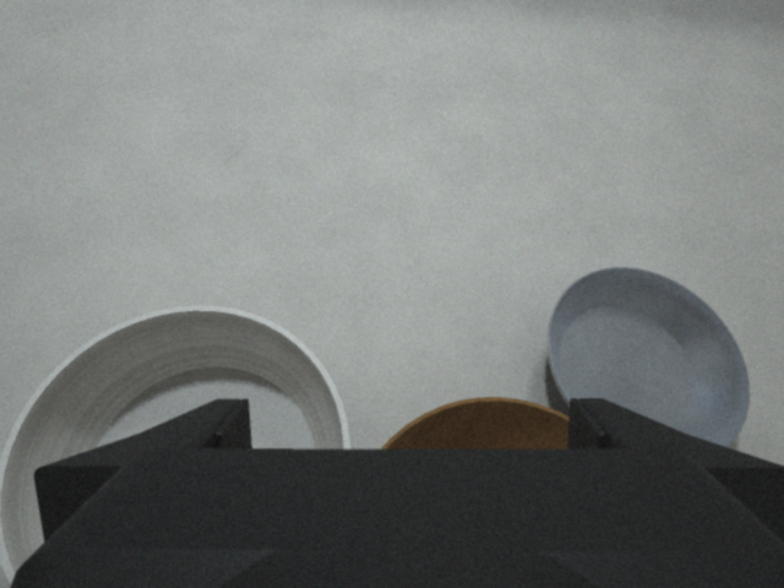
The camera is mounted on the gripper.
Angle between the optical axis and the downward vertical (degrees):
28 degrees
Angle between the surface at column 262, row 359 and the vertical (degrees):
18 degrees
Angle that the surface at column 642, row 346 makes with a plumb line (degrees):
90 degrees
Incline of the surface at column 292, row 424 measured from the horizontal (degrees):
0 degrees
